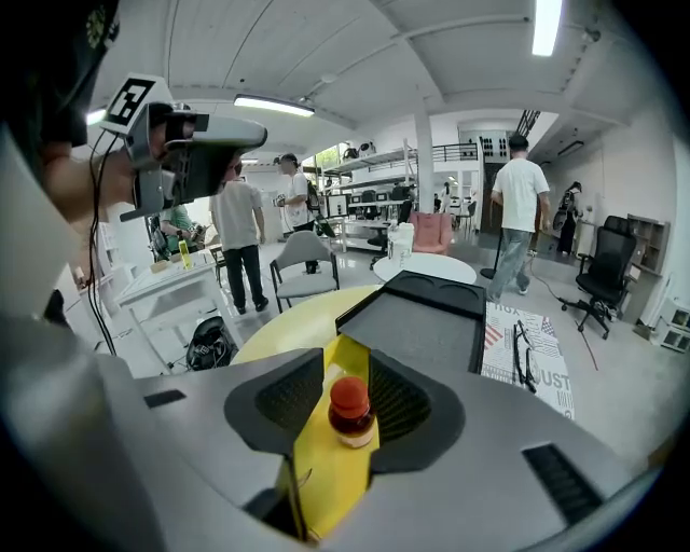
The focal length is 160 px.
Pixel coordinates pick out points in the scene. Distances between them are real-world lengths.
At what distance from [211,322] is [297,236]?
1.243 meters

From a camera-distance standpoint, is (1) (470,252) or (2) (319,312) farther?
(1) (470,252)

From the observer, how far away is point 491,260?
7.260 ft

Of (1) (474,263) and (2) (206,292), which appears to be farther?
(1) (474,263)

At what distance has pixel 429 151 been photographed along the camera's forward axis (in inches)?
87.55

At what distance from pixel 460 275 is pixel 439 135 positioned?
899.9cm

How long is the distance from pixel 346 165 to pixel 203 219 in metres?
5.093

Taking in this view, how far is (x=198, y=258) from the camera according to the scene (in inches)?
35.39

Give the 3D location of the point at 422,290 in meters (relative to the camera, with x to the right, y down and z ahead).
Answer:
(0.156, 0.040, 0.317)

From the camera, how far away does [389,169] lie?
682.1 cm

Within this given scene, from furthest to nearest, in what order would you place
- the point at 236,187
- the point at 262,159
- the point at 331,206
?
the point at 262,159 → the point at 331,206 → the point at 236,187

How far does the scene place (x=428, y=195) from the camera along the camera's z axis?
8.193 feet

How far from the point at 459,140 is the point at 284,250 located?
30.085 ft

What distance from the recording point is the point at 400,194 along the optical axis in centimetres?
246.2

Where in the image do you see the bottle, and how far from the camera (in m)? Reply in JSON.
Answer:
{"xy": [353, 411], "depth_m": 0.102}

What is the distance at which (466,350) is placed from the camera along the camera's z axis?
0.180 meters

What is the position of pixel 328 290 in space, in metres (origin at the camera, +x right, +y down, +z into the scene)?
(-0.121, 0.135, 1.128)

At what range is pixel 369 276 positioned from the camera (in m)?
2.300
